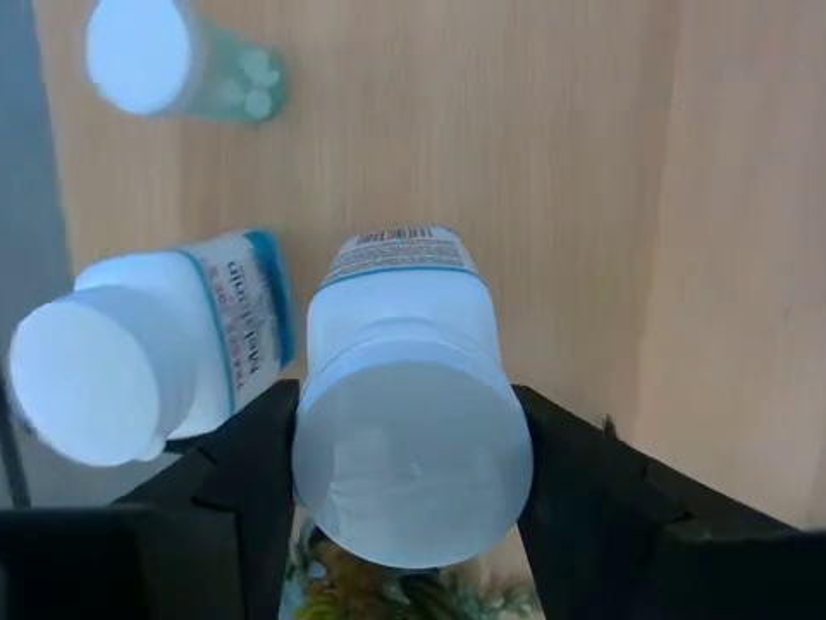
A grasp on the white cap seen at [104, 371] requires a jaw opening of about 39 mm.
The white bottle seen at [145, 355] is at a depth of 114 mm.
The camera sees the white cap seen at [104, 371] at a depth of 116 mm.
